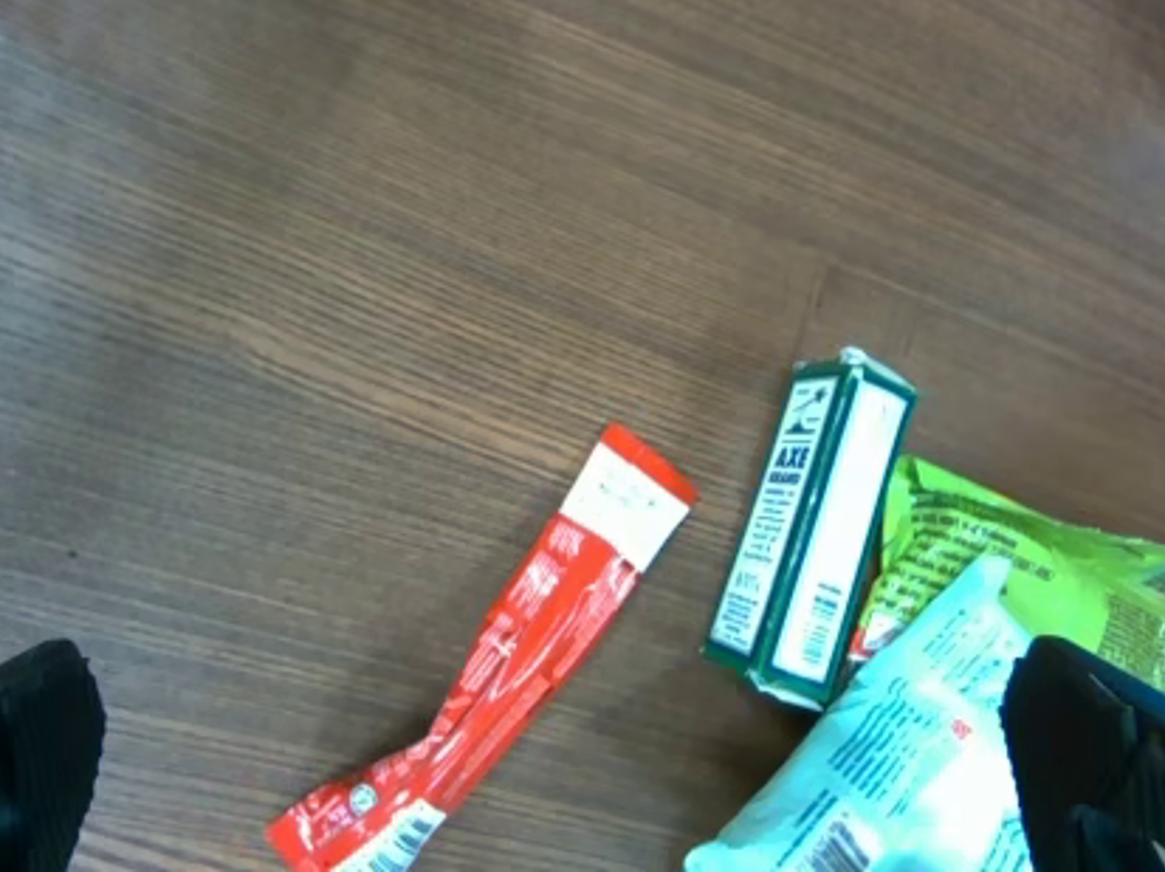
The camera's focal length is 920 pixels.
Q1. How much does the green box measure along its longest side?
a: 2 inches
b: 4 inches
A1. b

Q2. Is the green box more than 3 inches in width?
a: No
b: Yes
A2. a

